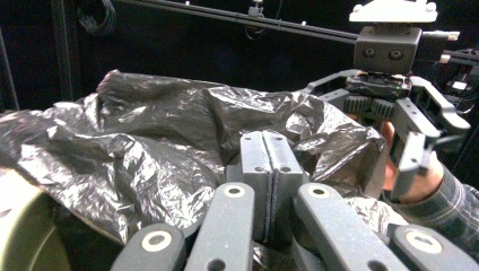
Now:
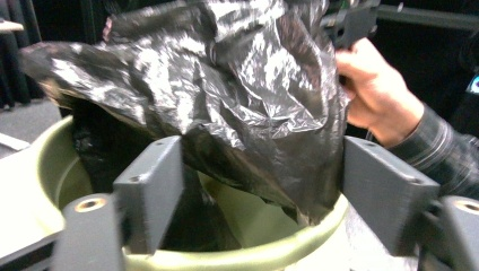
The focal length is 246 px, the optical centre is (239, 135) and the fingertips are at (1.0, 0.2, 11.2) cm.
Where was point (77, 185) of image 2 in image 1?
[53, 266]
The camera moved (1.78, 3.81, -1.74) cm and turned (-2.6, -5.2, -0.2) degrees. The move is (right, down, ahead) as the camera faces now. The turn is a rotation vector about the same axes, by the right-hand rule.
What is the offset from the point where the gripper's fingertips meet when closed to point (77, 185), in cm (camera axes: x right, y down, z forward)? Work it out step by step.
In image 1: (53, 266)
Lens distortion: small
Corrected for the turn = (53, 266) rotated by (2.6, 5.2, 0.2) degrees = (89, 244)
Disparity in y = 244 - 185 = 59 px
Pixels from centre = 244 - 135 = 109 px
Depth = (focal length × move down - pixels from centre × move ahead) / disparity = (246 × 3.81 - 109 × (-1.74)) / 59 = (937.26 - (-189.66)) / 59 = 1126.92 / 59 = 19.1 cm
Right of the camera ≈ -12.7 cm
Down from the camera ≈ 4.0 cm
Offset = (right, down, depth) - fingertips = (-12.7, 4.0, 19.1) - (1.0, 0.2, 11.2) = (-13.7, 3.8, 7.9) cm
Between the fingers? no
